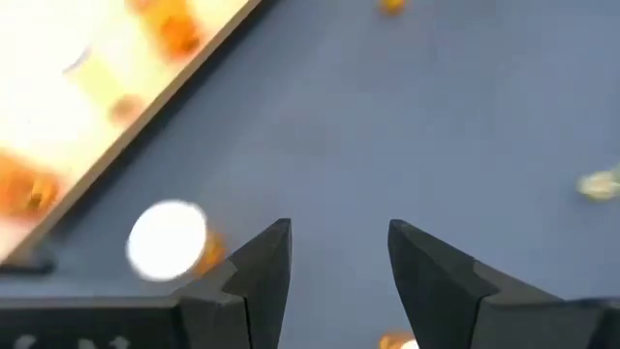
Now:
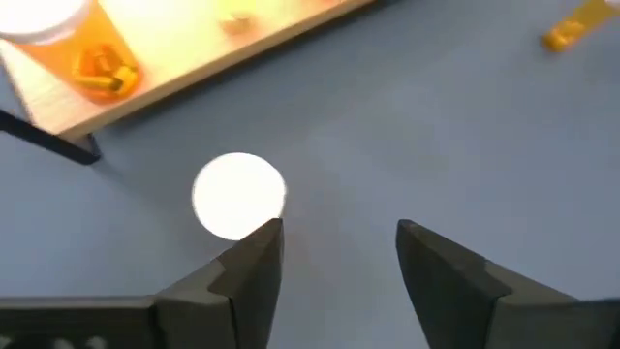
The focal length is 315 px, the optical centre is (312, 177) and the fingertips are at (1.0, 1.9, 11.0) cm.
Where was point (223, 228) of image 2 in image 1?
[163, 269]
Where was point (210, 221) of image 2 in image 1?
[150, 268]
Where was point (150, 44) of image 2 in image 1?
[55, 153]
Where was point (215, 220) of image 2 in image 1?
[154, 265]
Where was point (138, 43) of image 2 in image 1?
[44, 157]
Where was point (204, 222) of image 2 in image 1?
[144, 270]
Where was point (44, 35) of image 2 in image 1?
out of view
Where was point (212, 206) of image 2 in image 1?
[148, 255]
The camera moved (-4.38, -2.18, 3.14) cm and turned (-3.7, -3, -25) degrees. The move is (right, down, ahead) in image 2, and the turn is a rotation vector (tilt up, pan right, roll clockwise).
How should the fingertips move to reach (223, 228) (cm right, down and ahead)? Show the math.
Same point in image 1: (163, 269)
Lens distortion: small
With the camera's turn undone = (163, 269) rotated by (3.7, 3, 25) degrees = (164, 181)
Shift in x = 164 - 223 = -59 px
Pixels from centre = 164 - 312 = -148 px
Depth = (focal length * move right - pixels from centre * move ahead) / shift = (315 * (-4.38) - (-148) * 3.14) / (-59) = (-1379.7 - (-464.72)) / (-59) = -914.98 / (-59) = 15.5 cm
Right of the camera = (x - centre x) * depth / focal length = (223 - 312) * 15.5 / 315 = -4.4 cm
Down from the camera = (y - centre y) * depth / focal length = (228 - 177) * 15.5 / 315 = 2.5 cm
Offset = (right, down, depth) - fingertips = (-4.4, 2.5, 15.5) - (1.0, 1.9, 11.0) = (-5.4, 0.6, 4.5) cm
Would closing now pinch that exact spot? no
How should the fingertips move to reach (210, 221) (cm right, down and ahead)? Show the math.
Same point in image 1: (150, 268)
Lens distortion: small
With the camera's turn undone = (150, 268) rotated by (3.7, 3, 25) degrees = (153, 175)
Shift in x = 153 - 210 = -57 px
Pixels from centre = 153 - 312 = -159 px
Depth = (focal length * move right - pixels from centre * move ahead) / shift = (315 * (-4.38) - (-159) * 3.14) / (-57) = (-1379.7 - (-499.26)) / (-57) = -880.44 / (-57) = 15.4 cm
Right of the camera = (x - centre x) * depth / focal length = (210 - 312) * 15.4 / 315 = -5.0 cm
Down from the camera = (y - centre y) * depth / focal length = (221 - 177) * 15.4 / 315 = 2.2 cm
Offset = (right, down, depth) - fingertips = (-5.0, 2.2, 15.4) - (1.0, 1.9, 11.0) = (-6.0, 0.3, 4.4) cm
Would closing now pinch that exact spot? no
